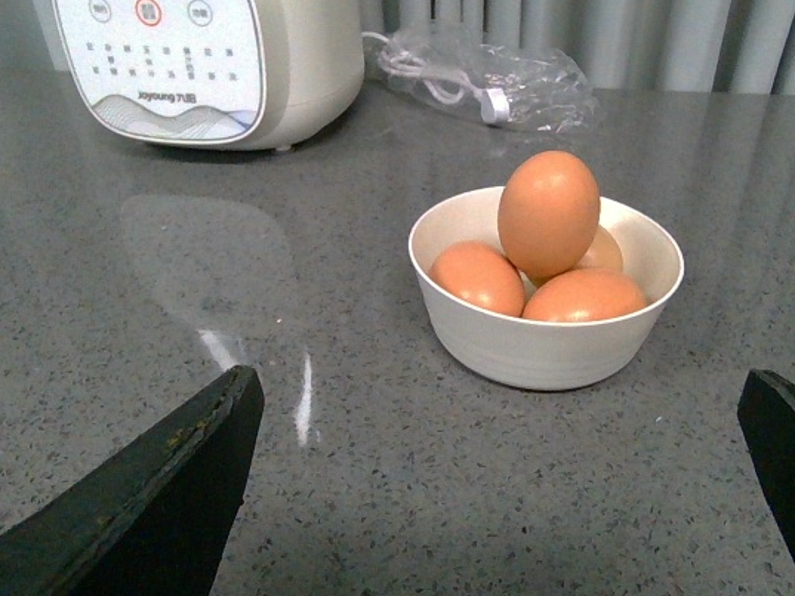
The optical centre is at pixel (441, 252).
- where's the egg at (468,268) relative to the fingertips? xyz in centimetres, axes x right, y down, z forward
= (0.3, -1.6, 15.5)
